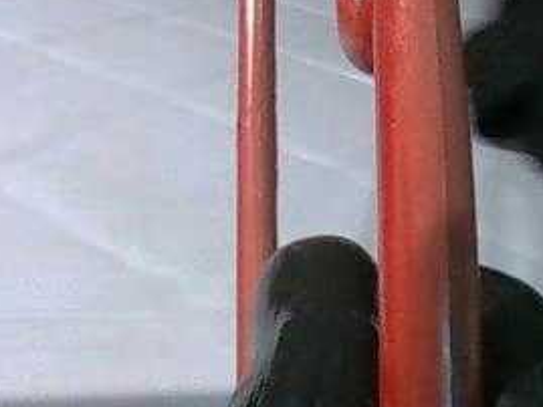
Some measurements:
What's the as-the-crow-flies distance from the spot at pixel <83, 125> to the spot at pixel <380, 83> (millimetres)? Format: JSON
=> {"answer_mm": 293}
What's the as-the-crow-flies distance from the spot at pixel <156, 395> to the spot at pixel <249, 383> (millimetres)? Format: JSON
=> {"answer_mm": 137}
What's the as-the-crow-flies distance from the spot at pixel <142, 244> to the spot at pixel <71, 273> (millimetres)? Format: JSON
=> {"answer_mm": 26}
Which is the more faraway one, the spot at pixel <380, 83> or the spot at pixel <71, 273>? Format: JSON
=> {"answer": "spot at pixel <71, 273>"}
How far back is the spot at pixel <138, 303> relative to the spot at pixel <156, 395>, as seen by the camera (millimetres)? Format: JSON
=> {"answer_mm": 34}
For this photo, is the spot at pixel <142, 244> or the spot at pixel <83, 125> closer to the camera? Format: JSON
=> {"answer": "spot at pixel <142, 244>"}
